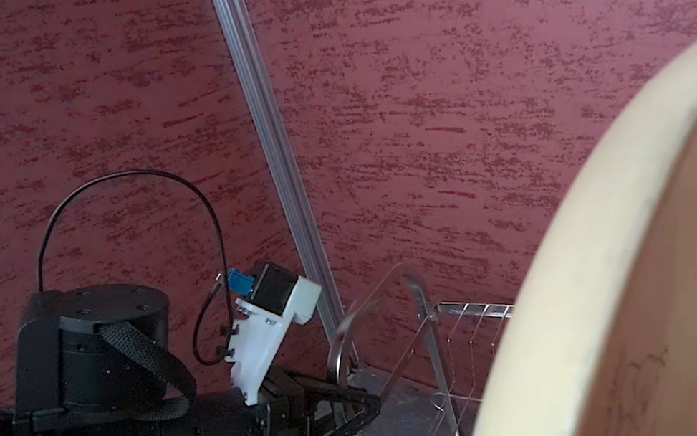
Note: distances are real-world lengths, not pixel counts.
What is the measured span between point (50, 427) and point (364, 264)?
2.064 feet

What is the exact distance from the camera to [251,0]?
0.82 metres

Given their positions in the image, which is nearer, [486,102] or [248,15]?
[486,102]

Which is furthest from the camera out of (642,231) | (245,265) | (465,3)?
(245,265)

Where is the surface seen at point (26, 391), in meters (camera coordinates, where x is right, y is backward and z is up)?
(-0.164, -0.301, -0.088)

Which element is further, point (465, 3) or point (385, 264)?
point (385, 264)

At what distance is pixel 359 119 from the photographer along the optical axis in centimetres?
75.5

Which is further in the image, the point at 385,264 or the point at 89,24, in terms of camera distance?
the point at 385,264

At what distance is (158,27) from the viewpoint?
0.79 meters

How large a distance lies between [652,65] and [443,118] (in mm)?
272

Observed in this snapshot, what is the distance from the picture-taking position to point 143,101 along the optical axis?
30.68 inches

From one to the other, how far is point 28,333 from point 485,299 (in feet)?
1.87

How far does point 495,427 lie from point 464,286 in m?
0.71

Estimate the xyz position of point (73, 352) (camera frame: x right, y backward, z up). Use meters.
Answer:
(-0.142, -0.301, -0.070)

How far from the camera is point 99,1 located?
0.74 metres

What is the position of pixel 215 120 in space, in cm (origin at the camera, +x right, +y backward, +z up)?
(-19.5, -85.2, 14.1)

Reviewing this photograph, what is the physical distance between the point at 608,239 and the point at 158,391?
317 millimetres

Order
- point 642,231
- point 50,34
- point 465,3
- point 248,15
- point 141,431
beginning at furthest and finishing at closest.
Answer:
point 248,15 > point 50,34 > point 465,3 > point 141,431 > point 642,231

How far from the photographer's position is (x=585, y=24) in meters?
0.46

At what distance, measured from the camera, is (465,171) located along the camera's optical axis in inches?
25.43

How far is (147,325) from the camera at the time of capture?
31.2cm

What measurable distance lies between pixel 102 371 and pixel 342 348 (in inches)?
6.52

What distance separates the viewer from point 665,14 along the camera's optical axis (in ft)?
1.32
